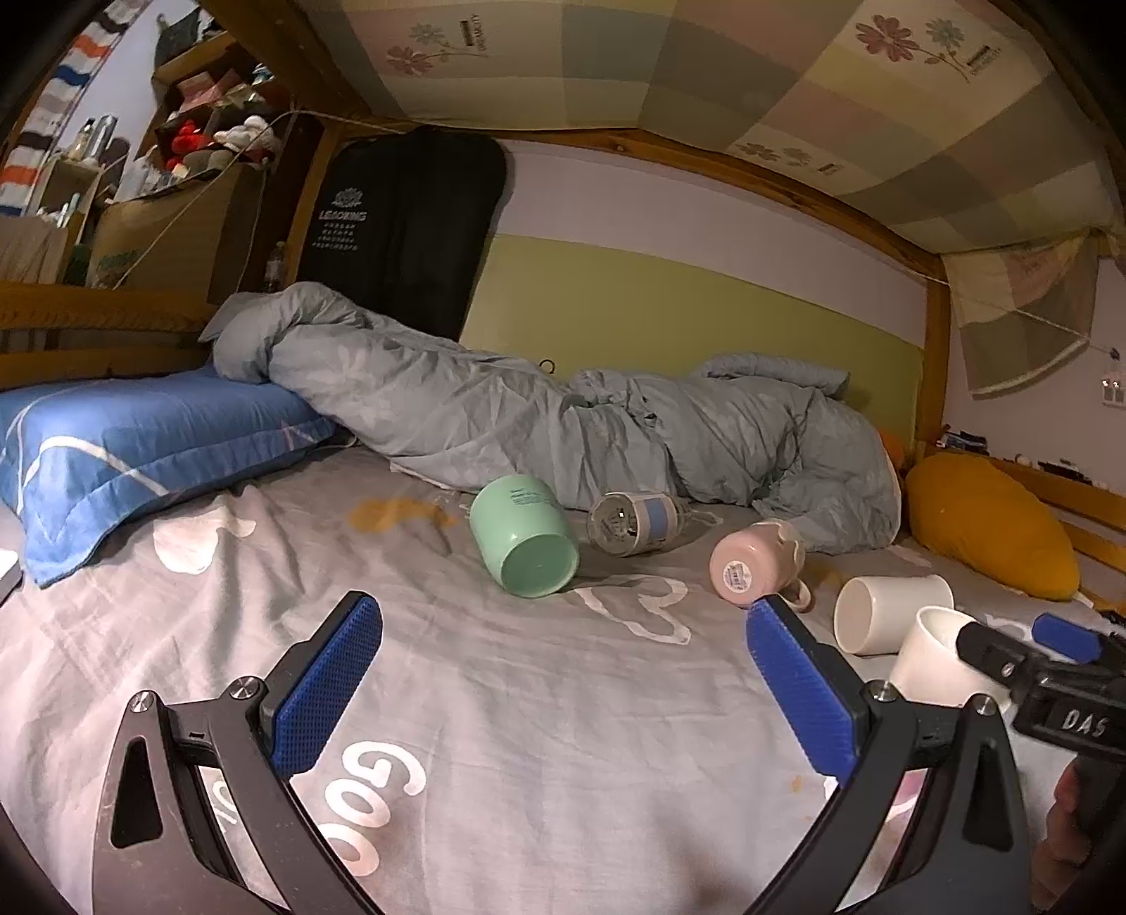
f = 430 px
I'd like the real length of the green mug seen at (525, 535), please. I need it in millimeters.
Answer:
117 mm.
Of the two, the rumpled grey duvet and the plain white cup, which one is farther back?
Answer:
The rumpled grey duvet.
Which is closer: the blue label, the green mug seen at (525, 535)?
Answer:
The green mug.
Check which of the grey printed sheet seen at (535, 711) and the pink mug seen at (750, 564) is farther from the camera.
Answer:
The pink mug.
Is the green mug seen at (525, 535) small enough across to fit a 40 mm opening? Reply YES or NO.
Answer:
NO.
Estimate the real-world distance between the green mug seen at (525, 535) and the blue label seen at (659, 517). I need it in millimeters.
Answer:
228 mm.
